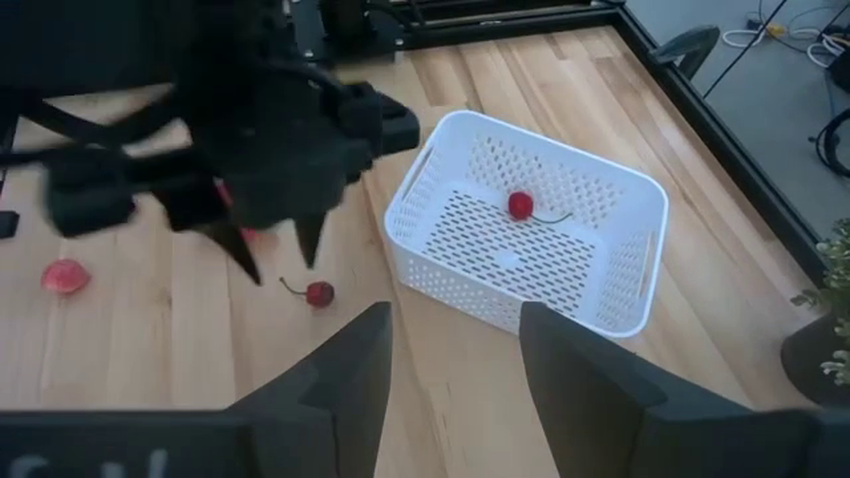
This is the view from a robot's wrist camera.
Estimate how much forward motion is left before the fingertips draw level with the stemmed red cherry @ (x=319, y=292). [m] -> 0.222
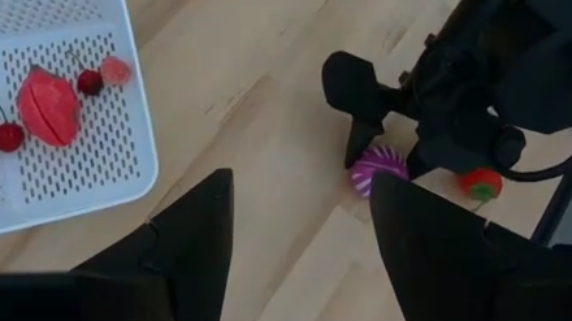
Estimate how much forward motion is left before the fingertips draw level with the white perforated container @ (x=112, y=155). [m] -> 0.260
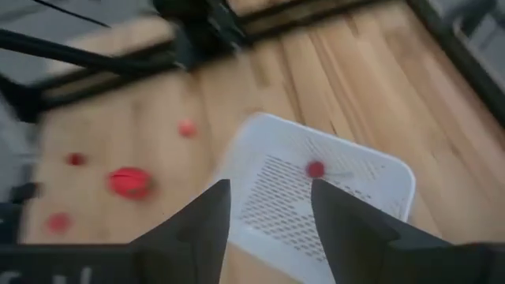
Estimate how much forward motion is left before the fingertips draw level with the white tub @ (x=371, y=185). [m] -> 0.195
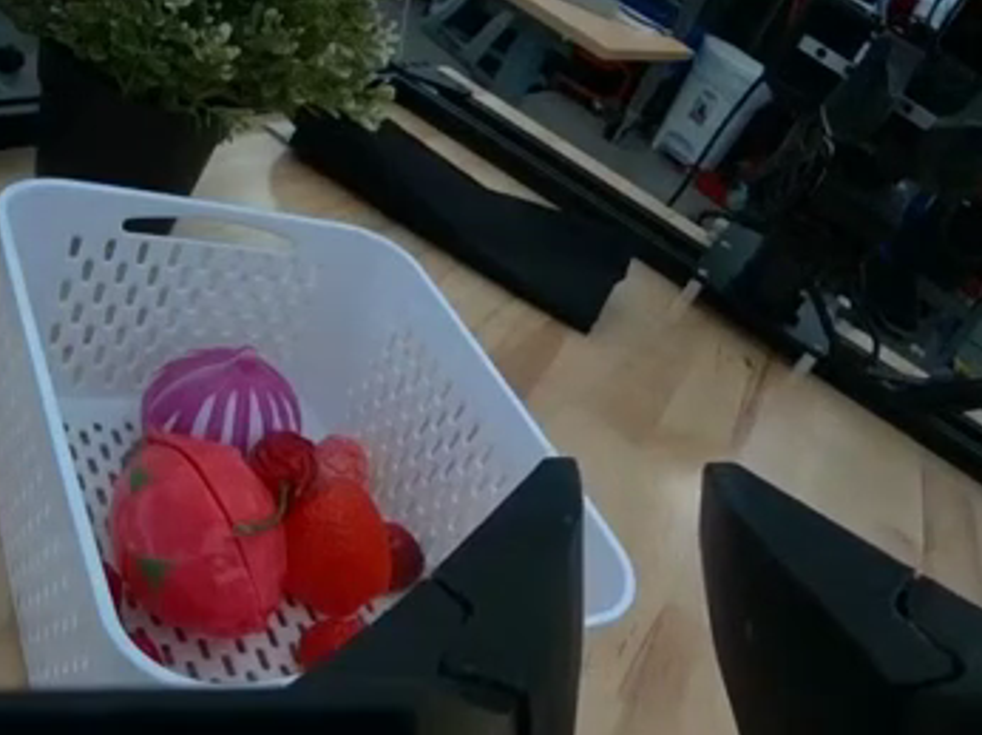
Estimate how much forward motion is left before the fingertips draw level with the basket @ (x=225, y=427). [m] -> 0.180
